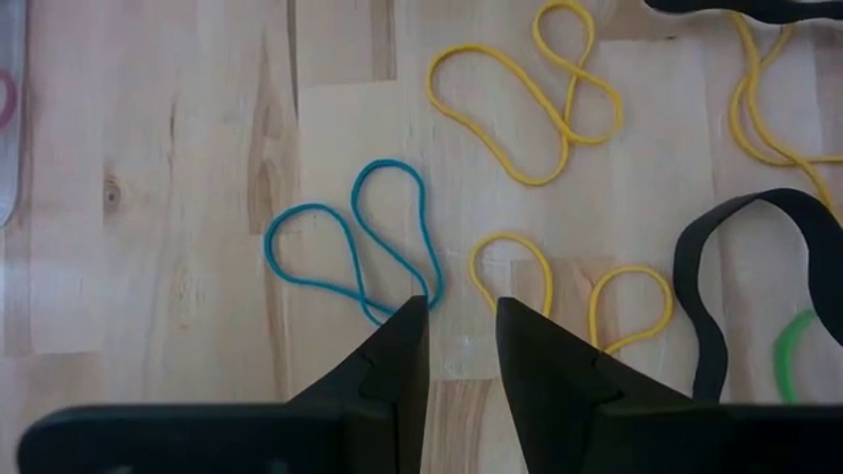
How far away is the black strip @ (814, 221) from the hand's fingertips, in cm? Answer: 16.3 centimetres
